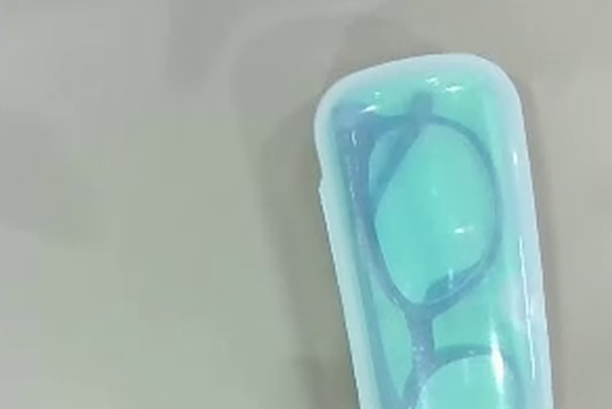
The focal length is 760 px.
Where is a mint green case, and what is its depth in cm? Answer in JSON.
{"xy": [434, 296], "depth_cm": 22.7}
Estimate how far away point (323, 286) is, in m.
0.247
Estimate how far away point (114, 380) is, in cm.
26.2
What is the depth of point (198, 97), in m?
0.231
